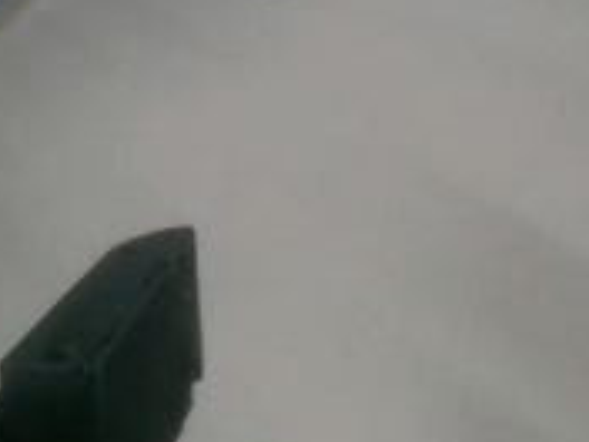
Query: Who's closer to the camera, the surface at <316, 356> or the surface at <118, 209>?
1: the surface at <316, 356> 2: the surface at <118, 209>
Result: 1: the surface at <316, 356>
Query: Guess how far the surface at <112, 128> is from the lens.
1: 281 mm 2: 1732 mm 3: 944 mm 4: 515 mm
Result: 1: 281 mm
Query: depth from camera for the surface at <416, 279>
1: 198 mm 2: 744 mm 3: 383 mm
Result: 1: 198 mm
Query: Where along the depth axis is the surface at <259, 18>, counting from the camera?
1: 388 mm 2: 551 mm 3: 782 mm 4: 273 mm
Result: 4: 273 mm
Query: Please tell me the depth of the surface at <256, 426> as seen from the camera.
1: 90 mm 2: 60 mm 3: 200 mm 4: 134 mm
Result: 3: 200 mm
